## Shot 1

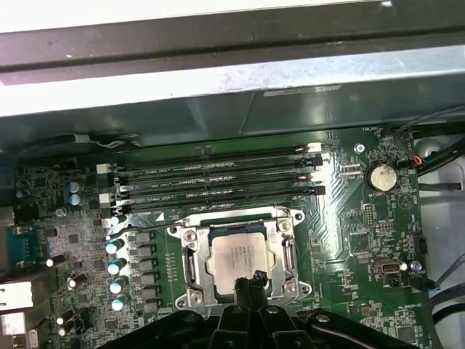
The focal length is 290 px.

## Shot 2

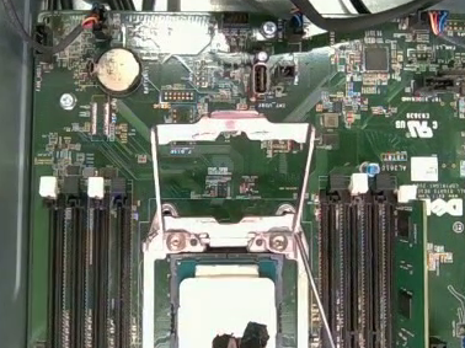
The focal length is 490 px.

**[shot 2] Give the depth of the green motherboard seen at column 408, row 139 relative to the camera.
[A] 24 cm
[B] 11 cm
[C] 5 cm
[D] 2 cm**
A

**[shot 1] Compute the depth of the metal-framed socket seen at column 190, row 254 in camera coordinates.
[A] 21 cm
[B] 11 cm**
A

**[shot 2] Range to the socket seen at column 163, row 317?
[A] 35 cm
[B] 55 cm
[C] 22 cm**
C

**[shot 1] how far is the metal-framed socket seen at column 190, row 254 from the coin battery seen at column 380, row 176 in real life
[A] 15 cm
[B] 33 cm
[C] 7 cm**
A

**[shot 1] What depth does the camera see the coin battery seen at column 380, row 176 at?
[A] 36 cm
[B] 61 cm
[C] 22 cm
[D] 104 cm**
C

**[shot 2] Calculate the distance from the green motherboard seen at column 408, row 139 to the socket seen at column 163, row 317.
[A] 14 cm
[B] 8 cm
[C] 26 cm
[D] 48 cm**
A

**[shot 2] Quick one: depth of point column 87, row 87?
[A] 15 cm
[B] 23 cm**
B

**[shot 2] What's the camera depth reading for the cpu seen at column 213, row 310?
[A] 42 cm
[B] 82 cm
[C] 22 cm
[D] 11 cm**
C

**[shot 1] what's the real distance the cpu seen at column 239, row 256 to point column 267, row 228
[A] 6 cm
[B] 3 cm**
B

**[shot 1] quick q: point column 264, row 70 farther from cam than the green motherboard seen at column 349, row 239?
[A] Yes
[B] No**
B

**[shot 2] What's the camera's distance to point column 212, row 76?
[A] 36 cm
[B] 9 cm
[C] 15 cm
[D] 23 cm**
D

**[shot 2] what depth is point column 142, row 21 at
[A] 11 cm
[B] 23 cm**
B

